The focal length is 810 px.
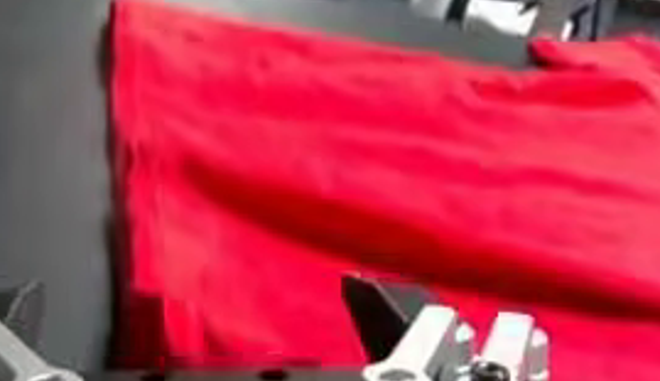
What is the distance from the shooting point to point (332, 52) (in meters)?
0.485

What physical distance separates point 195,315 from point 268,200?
81 mm

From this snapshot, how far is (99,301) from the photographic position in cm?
25.3

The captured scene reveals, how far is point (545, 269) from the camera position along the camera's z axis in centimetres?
33.1

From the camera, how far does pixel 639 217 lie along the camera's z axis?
1.350ft

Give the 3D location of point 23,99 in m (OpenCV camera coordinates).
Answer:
(-0.138, -0.040, 0.344)

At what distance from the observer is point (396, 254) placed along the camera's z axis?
12.72 inches

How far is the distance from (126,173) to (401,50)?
25.8 centimetres

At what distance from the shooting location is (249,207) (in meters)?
0.321

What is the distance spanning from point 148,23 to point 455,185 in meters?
0.188

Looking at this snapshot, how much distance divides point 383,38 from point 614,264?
10.05 inches

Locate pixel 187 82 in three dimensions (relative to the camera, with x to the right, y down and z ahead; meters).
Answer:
(-0.072, -0.054, 0.397)

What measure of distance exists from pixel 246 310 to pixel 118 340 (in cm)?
4.5

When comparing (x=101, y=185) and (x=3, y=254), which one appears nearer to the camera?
(x=3, y=254)

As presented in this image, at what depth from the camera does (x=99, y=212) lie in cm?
29.3

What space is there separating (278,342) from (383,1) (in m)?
3.513

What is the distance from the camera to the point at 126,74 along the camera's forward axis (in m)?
0.387

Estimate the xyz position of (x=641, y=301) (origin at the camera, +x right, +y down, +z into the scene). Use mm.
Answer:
(114, 40, 338)

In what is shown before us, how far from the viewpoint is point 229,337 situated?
9.81 inches
